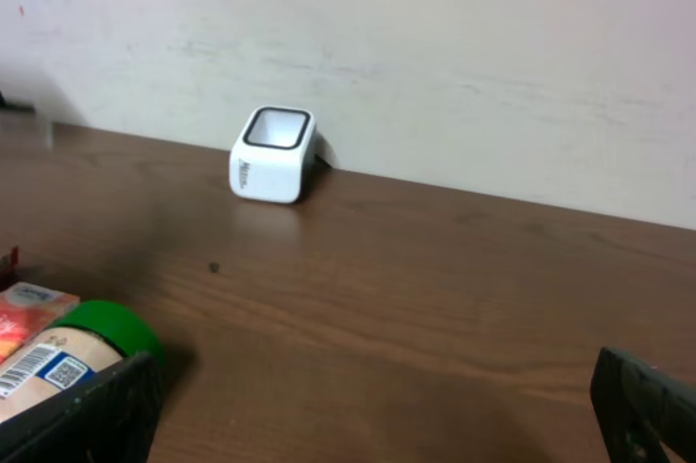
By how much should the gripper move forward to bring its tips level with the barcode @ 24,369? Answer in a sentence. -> To be level with the barcode @ 24,369, the gripper must still advance 0.087 metres.
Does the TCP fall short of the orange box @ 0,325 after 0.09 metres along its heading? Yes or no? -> yes
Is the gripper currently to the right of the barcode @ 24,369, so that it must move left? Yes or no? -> yes
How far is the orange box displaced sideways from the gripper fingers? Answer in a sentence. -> The side offset from the fingertips to the orange box works out to 0.246 metres left.
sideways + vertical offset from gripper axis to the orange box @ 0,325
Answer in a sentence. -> The alignment correction needed for the orange box @ 0,325 in the tool frame is 0.246 metres left and 0.100 metres down.
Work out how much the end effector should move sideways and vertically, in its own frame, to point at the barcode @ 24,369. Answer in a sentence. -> The alignment correction needed for the barcode @ 24,369 in the gripper's own frame is 0.170 metres left and 0.074 metres down.
